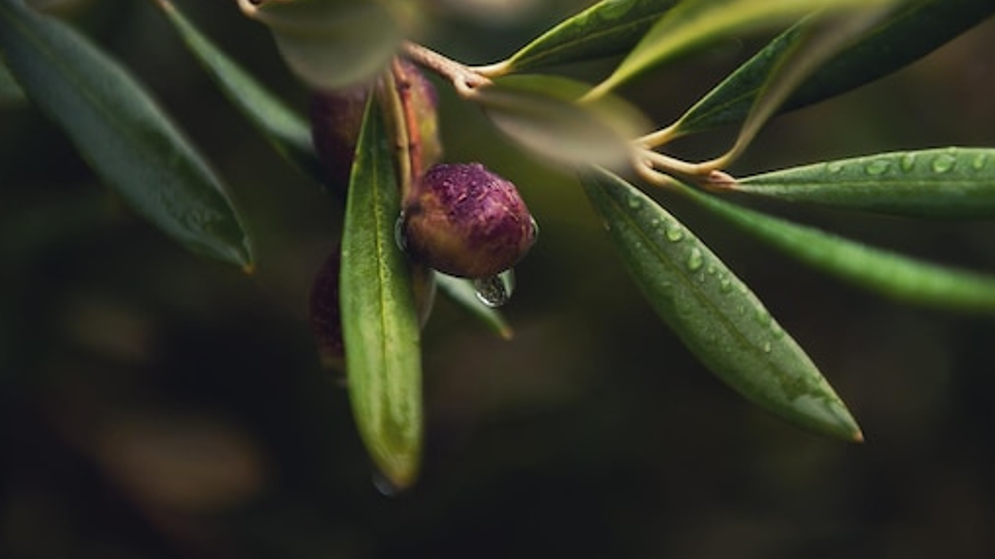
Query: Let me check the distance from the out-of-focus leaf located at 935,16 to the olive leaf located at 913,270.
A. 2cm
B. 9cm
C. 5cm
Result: C
